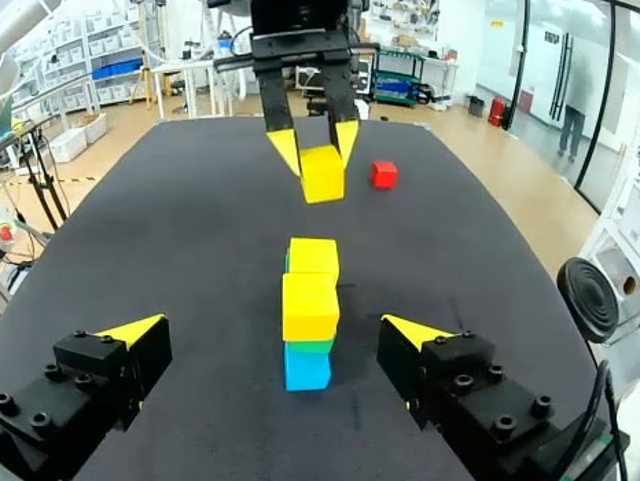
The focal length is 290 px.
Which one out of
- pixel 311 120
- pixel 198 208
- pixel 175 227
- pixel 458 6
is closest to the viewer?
pixel 175 227

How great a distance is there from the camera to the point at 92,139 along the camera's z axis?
90.00 inches

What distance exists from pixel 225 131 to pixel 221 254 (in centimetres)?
36.3

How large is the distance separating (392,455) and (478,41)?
536.4cm

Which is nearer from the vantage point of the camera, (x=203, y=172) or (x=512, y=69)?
(x=203, y=172)

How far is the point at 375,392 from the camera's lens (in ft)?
0.654

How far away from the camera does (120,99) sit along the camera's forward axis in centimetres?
337.8

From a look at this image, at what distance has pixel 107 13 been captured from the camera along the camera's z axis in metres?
2.380

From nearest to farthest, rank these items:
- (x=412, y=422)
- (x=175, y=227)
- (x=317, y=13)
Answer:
(x=317, y=13) → (x=412, y=422) → (x=175, y=227)

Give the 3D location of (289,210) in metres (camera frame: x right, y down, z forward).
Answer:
(-0.039, -0.037, 0.365)

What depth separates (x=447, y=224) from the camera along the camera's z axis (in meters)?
0.369

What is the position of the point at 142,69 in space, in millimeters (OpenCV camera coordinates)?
(-2471, -2421, 3018)

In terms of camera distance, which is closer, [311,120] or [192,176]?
[192,176]

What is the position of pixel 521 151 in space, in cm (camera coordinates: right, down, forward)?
(258.8, -103.4, 290.3)

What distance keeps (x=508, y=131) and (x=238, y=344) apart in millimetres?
4708

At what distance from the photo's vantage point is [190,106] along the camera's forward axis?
2.520 metres

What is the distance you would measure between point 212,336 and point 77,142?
10.346 feet

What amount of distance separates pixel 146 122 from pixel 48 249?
3236mm

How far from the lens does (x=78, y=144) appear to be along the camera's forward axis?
2.078 metres

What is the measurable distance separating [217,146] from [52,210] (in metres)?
1.853

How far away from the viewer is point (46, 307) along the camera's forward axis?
0.199 metres

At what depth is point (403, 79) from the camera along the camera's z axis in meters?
3.521

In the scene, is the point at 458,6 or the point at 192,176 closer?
the point at 192,176
